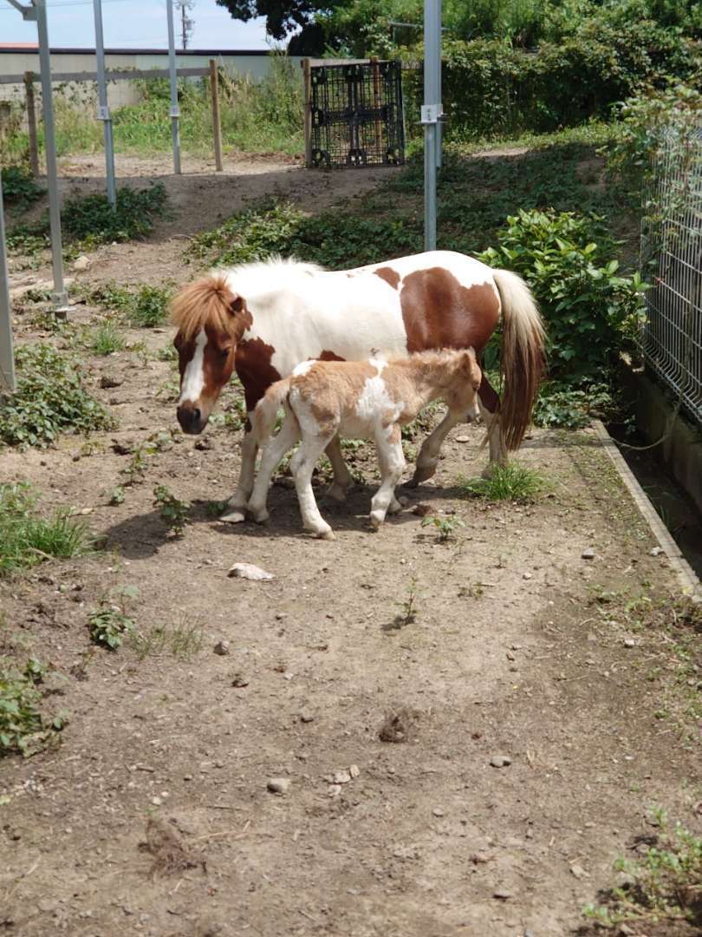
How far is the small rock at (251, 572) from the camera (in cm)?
564.8
